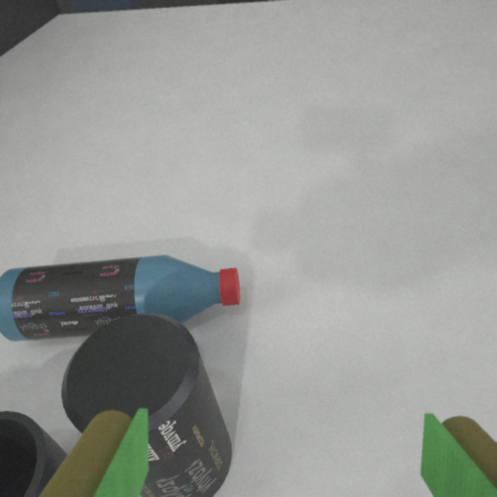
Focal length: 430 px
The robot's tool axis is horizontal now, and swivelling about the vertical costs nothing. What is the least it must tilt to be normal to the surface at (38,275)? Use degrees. 85
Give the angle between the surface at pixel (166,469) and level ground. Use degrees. 90
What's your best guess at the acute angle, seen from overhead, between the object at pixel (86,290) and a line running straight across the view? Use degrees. 1
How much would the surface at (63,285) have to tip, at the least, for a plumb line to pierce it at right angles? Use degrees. 17
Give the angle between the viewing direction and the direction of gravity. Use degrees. 45
